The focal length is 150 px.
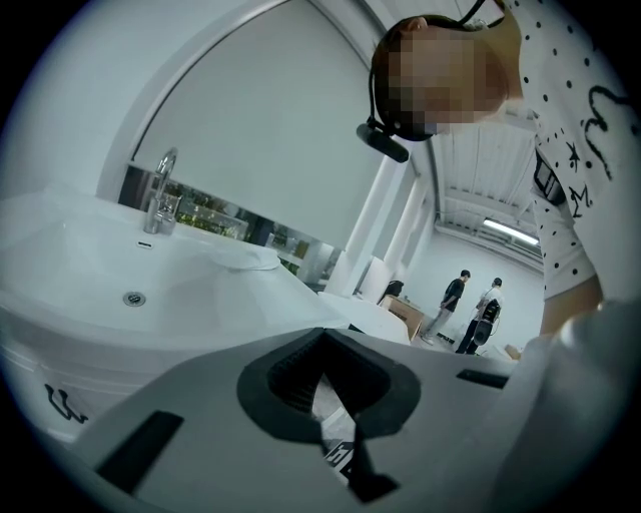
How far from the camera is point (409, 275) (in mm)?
2920

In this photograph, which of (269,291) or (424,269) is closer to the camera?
(269,291)

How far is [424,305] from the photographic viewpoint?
3.372 m

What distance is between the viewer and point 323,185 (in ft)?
3.188

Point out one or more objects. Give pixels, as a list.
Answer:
- chrome tap (157, 198)
- white basin (120, 301)

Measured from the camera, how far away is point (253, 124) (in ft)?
1.829

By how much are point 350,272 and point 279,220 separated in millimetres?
771

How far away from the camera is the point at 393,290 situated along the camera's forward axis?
2.112 m

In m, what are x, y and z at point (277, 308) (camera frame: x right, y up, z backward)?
(-0.110, -0.131, -0.347)

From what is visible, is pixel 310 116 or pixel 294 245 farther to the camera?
pixel 294 245

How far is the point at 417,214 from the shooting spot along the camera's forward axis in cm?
200.4

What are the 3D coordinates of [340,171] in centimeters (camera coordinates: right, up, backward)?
(12.1, 59.8, -101.9)

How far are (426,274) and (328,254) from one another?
126.46 inches

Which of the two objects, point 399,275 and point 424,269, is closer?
point 399,275

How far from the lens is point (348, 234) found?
4.426ft

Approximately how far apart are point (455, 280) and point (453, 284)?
0.328 ft

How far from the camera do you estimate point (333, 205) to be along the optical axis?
110.1 centimetres

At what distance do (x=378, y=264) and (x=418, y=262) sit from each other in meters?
1.766
